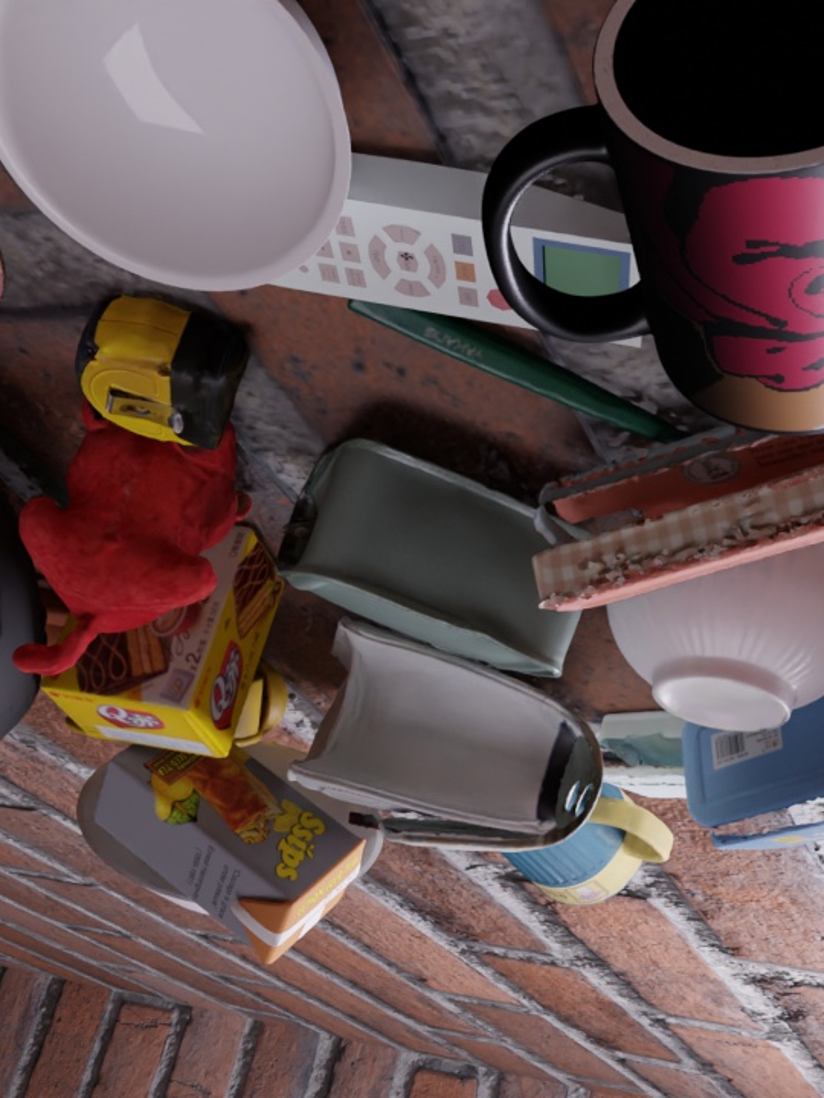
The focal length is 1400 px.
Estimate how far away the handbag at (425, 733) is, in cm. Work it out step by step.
Endpoints: (327, 713), (592, 808)
Physical size ~ 14.5 cm
Size in the image = sqrt((592 - 327)**2 + (808 - 713)**2) = 282 px
Depth = focal length * physical size / size in the image = 1400 * 14.5 / 282 = 72.0 cm
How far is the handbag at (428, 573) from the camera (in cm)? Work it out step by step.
Endpoints: (296, 502), (580, 615)
Physical size ~ 13.0 cm
Size in the image = sqrt((580 - 296)**2 + (615 - 502)**2) = 306 px
Depth = focal length * physical size / size in the image = 1400 * 13.0 / 306 = 59.5 cm
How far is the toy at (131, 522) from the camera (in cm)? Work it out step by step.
Endpoints: (86, 403), (84, 652)
Physical size ~ 11.0 cm
Size in the image = sqrt((86 - 84)**2 + (652 - 403)**2) = 249 px
Depth = focal length * physical size / size in the image = 1400 * 11.0 / 249 = 61.8 cm
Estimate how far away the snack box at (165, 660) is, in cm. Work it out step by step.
Endpoints: (70, 723), (275, 565)
Physical size ~ 13.1 cm
Size in the image = sqrt((275 - 70)**2 + (723 - 565)**2) = 259 px
Depth = focal length * physical size / size in the image = 1400 * 13.1 / 259 = 70.8 cm
